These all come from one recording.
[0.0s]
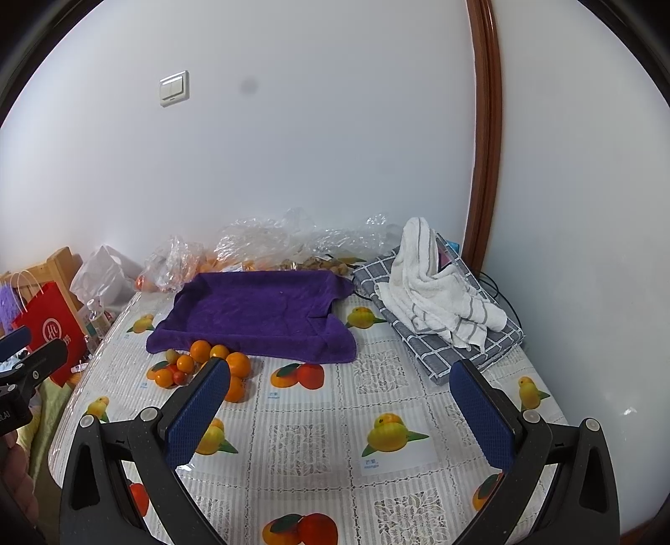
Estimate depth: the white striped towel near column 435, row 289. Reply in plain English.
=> 16.0 in or so.
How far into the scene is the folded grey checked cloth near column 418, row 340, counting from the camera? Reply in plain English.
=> 15.6 in.
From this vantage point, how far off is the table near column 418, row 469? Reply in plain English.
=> Maybe 9.5 in.
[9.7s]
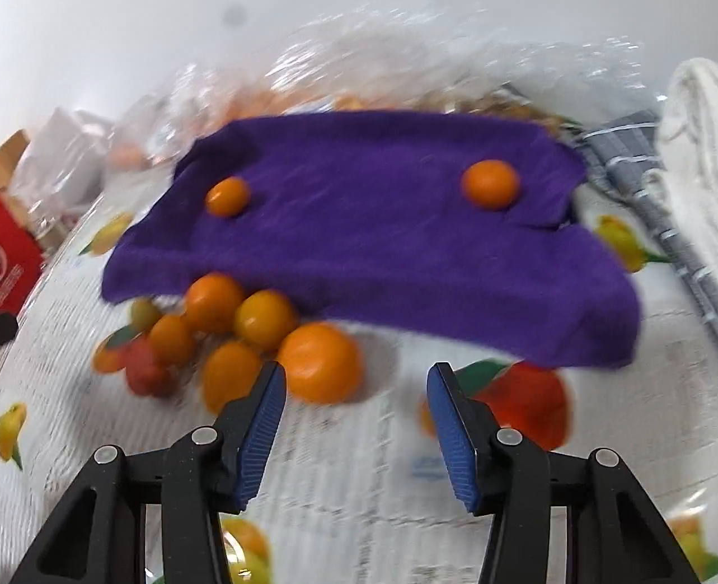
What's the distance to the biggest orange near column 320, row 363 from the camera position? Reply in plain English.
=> About 6.1 in from the camera.
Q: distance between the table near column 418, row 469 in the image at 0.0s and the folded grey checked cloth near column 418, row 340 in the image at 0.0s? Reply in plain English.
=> approx 8.1 in
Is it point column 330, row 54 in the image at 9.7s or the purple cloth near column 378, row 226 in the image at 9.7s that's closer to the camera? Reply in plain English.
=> The purple cloth near column 378, row 226 in the image at 9.7s is closer to the camera.
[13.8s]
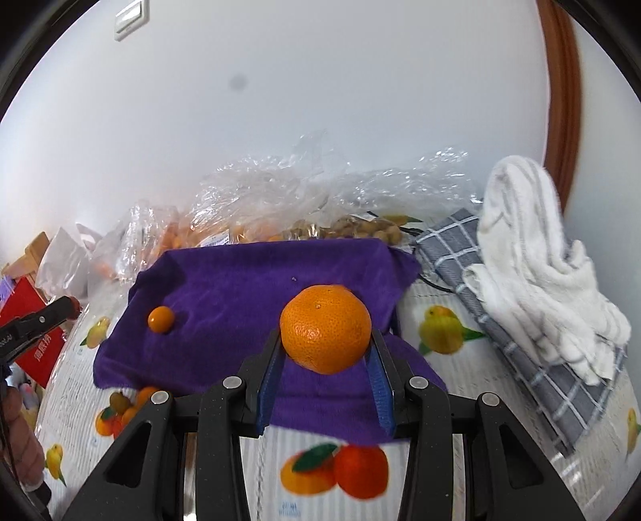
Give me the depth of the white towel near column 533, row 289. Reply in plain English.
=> About 6.8 in from the camera.
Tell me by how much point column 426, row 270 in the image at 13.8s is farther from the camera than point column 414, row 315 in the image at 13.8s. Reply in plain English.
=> 1.9 in farther.
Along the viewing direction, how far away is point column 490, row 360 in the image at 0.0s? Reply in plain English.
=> 14.4 in from the camera.
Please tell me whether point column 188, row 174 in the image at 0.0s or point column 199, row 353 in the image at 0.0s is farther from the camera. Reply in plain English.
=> That's point column 188, row 174 in the image at 0.0s.
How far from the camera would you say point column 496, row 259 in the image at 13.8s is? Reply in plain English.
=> It's about 8.9 in away.
